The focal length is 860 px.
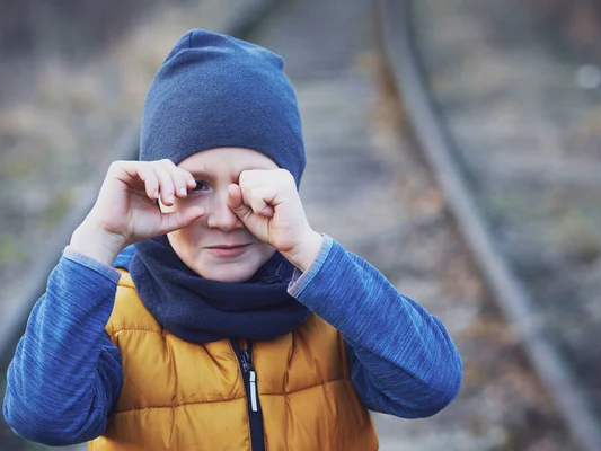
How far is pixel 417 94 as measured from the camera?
7631 mm

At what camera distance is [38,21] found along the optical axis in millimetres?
10295

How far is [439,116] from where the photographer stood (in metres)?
7.75

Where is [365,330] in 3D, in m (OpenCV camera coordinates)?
(0.14, 0.22, 1.79)

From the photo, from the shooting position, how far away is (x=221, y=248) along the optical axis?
1.95 metres

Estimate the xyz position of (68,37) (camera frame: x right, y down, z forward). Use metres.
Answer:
(-2.74, -2.22, 10.15)

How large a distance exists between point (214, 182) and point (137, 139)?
463 centimetres

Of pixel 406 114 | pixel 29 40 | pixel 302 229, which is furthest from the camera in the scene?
pixel 29 40

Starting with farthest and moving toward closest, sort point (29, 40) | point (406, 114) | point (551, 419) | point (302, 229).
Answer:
1. point (29, 40)
2. point (406, 114)
3. point (551, 419)
4. point (302, 229)

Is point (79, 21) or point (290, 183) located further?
point (79, 21)

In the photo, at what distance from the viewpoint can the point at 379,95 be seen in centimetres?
855

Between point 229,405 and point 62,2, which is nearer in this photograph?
point 229,405

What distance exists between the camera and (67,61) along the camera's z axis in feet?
31.6

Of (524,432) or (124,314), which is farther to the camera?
(524,432)

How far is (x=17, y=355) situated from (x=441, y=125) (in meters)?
5.97

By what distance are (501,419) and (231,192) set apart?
9.24 ft

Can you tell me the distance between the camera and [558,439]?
3927 millimetres

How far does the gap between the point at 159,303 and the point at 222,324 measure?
0.52ft

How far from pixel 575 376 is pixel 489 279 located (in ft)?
2.90

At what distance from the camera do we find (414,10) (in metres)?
11.8

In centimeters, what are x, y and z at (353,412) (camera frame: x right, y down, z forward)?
(13, 44, 204)

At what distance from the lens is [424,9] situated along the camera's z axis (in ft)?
39.5

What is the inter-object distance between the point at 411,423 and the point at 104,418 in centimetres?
268
